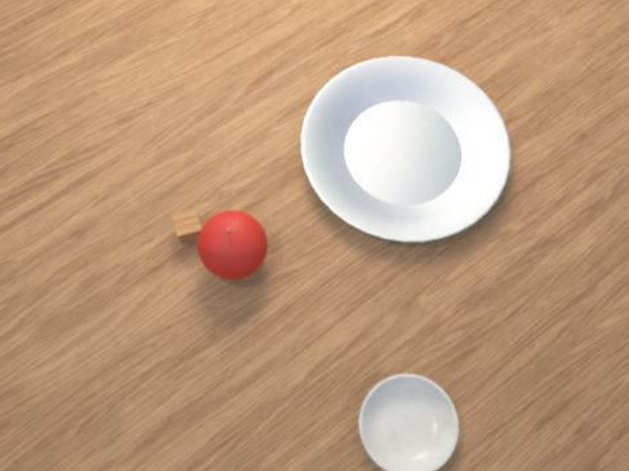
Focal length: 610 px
Q: Compare the bowl at pixel 408,425 with the plate at pixel 405,148: which one is closer to the camera? Use a full sentence.
A: Of the bowl at pixel 408,425 and the plate at pixel 405,148, the lower depth value goes to the bowl.
Q: Estimate the distance that separates the block at pixel 188,225 and the bowl at pixel 408,425. [cm] No need to be exact. Use a full sentence.
A: The estimated distance from the bowl at pixel 408,425 to the block at pixel 188,225 is 34 cm.
Q: The block at pixel 188,225 — depth in cm? No need to be exact. Use a full sentence.
A: Seen from the camera, the block at pixel 188,225 lies at a depth of 73 cm.
Q: i need the depth for the point at 220,414
[cm] No need to be exact. Use a full sentence.
A: The scene depth at the point at 220,414 is 68 cm.
Q: how far between the plate at pixel 405,148 and the point at 231,276
[cm] No need to be exact. Use a full sentence.
A: In the real scene, the plate at pixel 405,148 and the point at 231,276 are separated by 29 cm, point to point.
Q: The point at 543,105 is how far from the camera in cm? No need to be exact. Use a full sentence.
A: The distance from the camera to the point at 543,105 comes out to 83 cm.
